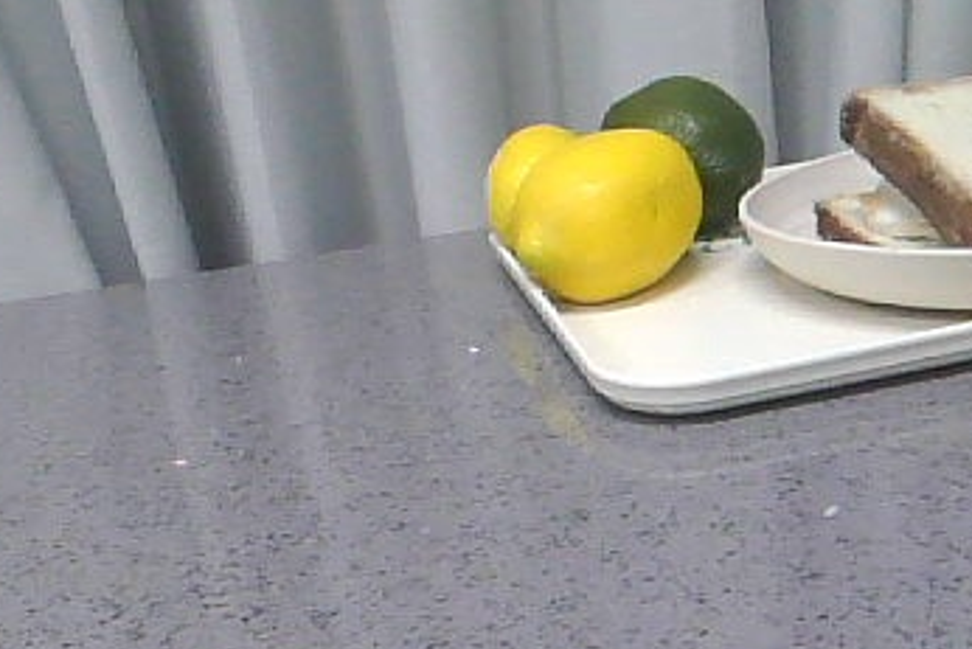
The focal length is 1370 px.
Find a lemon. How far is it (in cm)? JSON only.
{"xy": [605, 209], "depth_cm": 50.7}
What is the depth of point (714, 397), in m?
0.408
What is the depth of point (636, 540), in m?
0.343
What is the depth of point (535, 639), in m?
0.306
